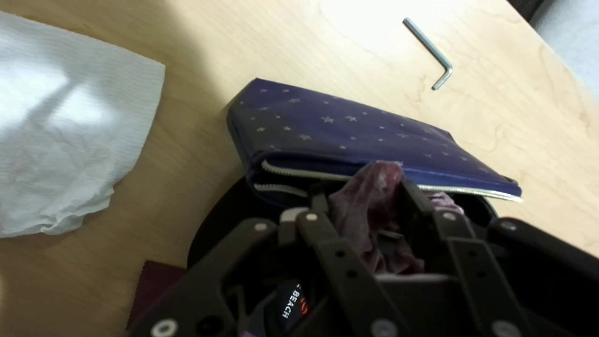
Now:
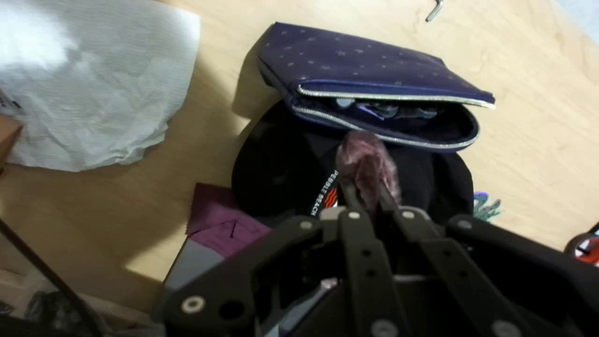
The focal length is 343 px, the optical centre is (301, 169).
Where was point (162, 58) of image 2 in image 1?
[116, 110]
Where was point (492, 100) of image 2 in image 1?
[518, 191]
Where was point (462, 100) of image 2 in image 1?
[482, 192]
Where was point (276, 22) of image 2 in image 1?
[256, 78]
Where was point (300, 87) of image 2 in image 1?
[266, 161]
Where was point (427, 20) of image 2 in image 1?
[433, 89]
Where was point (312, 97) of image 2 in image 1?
[280, 176]
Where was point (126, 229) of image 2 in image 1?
[52, 312]
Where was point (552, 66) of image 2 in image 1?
[577, 149]
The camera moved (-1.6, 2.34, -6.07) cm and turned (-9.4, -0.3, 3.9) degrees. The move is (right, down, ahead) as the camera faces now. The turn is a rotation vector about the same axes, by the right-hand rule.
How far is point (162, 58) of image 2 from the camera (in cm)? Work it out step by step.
Same point in image 1: (116, 110)
Lens distortion: small
Without the rotation = (116, 110) rotated by (9.4, 0.3, -3.9) degrees = (105, 64)
Shift in x = 105 - 162 = -57 px
Pixels from centre = 105 - 301 = -196 px
Depth = (focal length · move right - pixels from centre · move ahead) / shift = (343 · (-1.6) - (-196) · (-6.07)) / (-57) = (-548.8 - 1189.72) / (-57) = -1738.52 / (-57) = 30.5 cm
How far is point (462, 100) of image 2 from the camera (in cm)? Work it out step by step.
Same point in image 1: (482, 192)
Lens distortion: small
Without the rotation = (482, 192) rotated by (9.4, 0.3, -3.9) degrees = (485, 123)
Shift in x = 485 - 462 = 23 px
Pixels from centre = 485 - 301 = 184 px
Depth = (focal length · move right - pixels from centre · move ahead) / shift = (343 · (-1.6) - 184 · (-6.07)) / 23 = (-548.8 - (-1116.88)) / 23 = 568.08 / 23 = 24.7 cm
